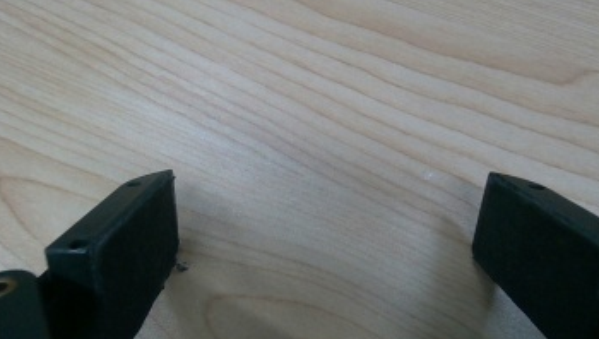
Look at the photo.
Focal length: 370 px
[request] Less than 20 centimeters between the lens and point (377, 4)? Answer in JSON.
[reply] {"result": true}
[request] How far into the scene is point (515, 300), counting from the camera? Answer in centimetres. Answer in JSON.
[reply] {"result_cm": 7.7}
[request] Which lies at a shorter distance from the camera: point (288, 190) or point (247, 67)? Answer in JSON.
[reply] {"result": "point (288, 190)"}
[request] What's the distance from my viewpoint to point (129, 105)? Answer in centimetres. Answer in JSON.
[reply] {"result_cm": 12.4}
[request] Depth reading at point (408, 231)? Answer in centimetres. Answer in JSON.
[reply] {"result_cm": 10.6}
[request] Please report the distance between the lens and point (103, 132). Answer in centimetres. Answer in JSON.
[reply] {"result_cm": 11.9}
